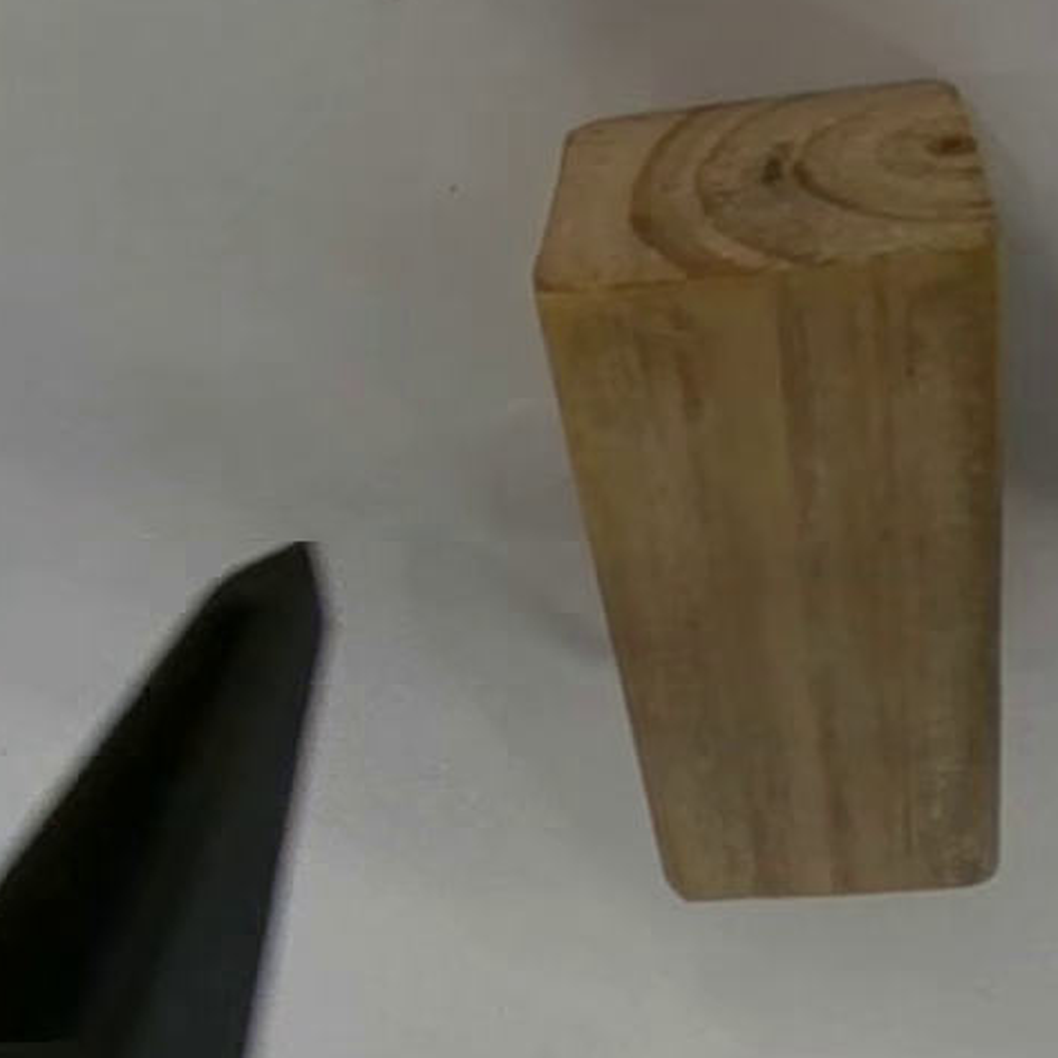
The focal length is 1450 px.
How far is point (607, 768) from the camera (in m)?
0.160
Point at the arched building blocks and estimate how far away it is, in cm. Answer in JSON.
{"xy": [788, 495], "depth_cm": 10.0}
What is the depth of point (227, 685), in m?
0.099
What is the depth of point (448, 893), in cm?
17.4
